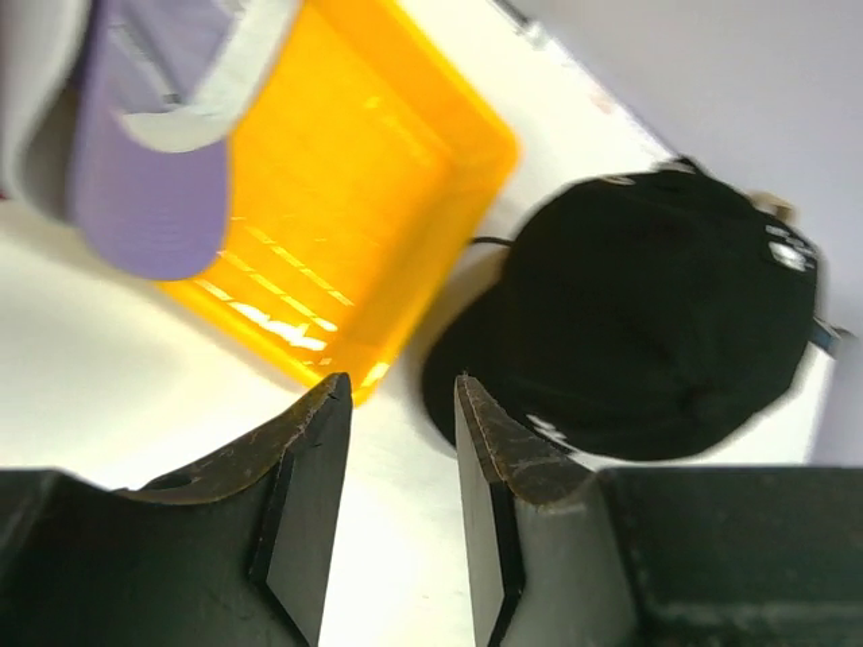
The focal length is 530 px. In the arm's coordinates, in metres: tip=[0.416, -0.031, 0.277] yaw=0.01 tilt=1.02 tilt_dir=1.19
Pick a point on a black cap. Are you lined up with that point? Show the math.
Black cap: at (649, 324)
Going straight down, the gripper lands at: (220, 359)
Offset right in the picture ≈ 0.160 m
Offset up in the picture ≈ 0.021 m
Picture right, in the arm's axes = (cos(yaw), sin(yaw)) = (cos(0.01), sin(0.01)) = (1.000, 0.010)
Picture up, in the arm's axes = (-sin(yaw), cos(yaw)) = (-0.010, 1.000)
Move = offset right × picture right + offset up × picture up = 0.160 × (1.000, 0.010) + 0.021 × (-0.010, 1.000) = (0.160, 0.023) m
New position = tip + move = (0.416, -0.031) + (0.160, 0.023) = (0.576, -0.008) m
Distance to move = √(0.160² + 0.023²) = 0.162 m
Lined up (within 0.02 m)? 0.162 ≥ 0.02, so no
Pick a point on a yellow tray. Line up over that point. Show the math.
Yellow tray: at (371, 169)
Going straight down, the gripper lands at: (220, 359)
Offset right in the picture ≈ 0.109 m
Offset up in the picture ≈ 0.148 m
Picture right, in the arm's axes = (cos(yaw), sin(yaw)) = (cos(0.01), sin(0.01)) = (1.000, 0.010)
Picture up, in the arm's axes = (-sin(yaw), cos(yaw)) = (-0.010, 1.000)
Move = offset right × picture right + offset up × picture up = 0.109 × (1.000, 0.010) + 0.148 × (-0.010, 1.000) = (0.108, 0.149) m
New position = tip + move = (0.416, -0.031) + (0.108, 0.149) = (0.524, 0.118) m
Distance to move = √(0.108² + 0.149²) = 0.184 m
Already lined up (within 0.02 m)? 0.184 ≥ 0.02, so no
